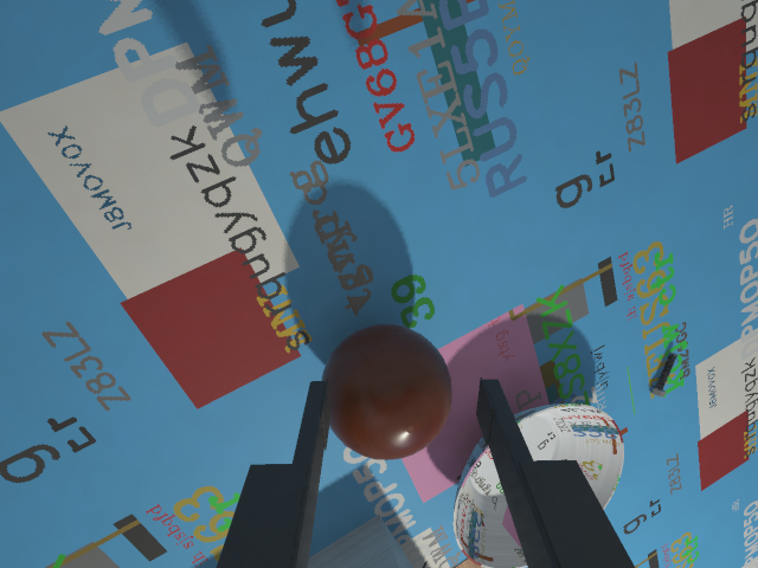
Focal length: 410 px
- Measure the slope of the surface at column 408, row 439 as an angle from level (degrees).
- 10 deg
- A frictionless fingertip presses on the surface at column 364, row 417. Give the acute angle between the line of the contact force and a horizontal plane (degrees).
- 53 deg
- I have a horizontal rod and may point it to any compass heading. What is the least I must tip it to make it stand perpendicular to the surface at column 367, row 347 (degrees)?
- 14 deg
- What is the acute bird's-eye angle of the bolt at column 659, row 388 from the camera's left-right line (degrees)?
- 76 deg
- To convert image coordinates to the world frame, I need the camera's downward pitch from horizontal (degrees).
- 65 deg
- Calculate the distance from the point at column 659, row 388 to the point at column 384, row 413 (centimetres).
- 26.9 centimeters
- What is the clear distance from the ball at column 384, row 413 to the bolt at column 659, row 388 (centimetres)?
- 21.2 centimeters
